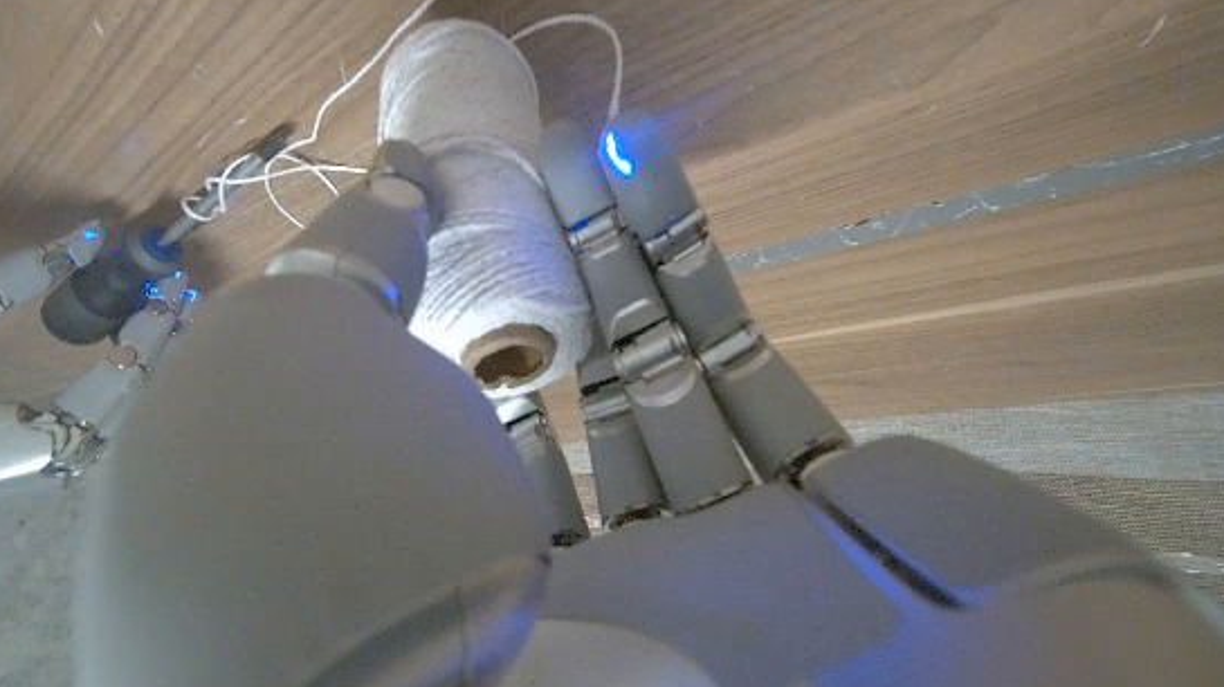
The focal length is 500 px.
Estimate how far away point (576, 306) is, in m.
0.116
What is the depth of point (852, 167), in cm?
22.2
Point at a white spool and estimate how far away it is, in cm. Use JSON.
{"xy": [504, 313], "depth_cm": 11.1}
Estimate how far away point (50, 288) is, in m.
0.290
